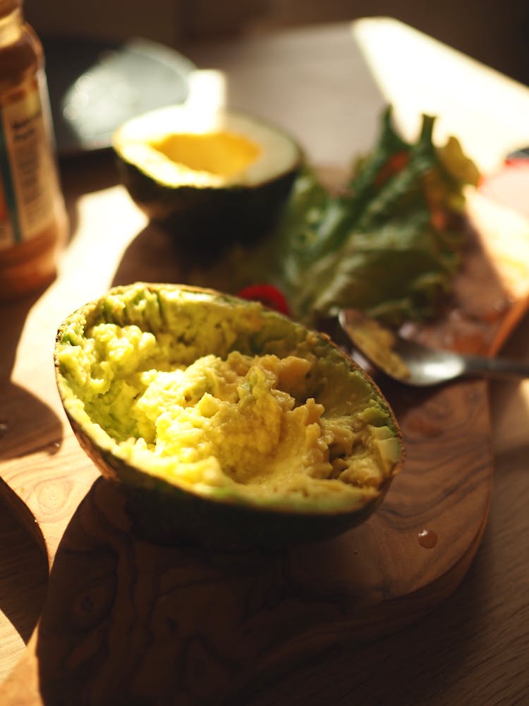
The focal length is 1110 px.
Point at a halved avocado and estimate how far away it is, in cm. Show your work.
Pixel: (223, 418)
Endpoints: (57, 342), (384, 488)
Apparent span = √((384 − 57)² + (488 − 342)²) = 358 px
Actual span ≈ 9.8 cm
Depth = focal length × actual span / apparent span = 1110 × 9.8 / 358 = 30.4 cm
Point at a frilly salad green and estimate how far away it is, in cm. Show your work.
Pixel: (369, 234)
Endpoints: (215, 284), (477, 172)
Apparent span = √((477 − 215)² + (284 − 172)²) = 285 px
Actual span ≈ 11.3 cm
Depth = focal length × actual span / apparent span = 1110 × 11.3 / 285 = 44.0 cm
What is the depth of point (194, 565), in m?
0.306
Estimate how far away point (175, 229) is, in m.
0.425
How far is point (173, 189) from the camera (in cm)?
40.5
